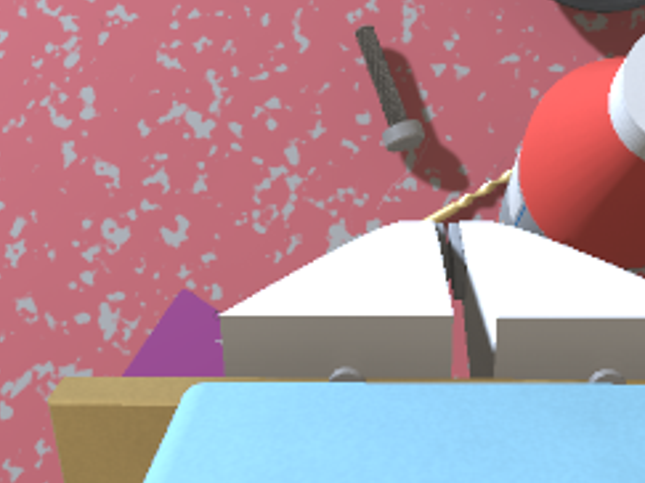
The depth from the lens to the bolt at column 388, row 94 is 32.5 centimeters.
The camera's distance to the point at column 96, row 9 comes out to 37.3 centimeters.
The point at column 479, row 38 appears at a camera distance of 33.5 centimeters.
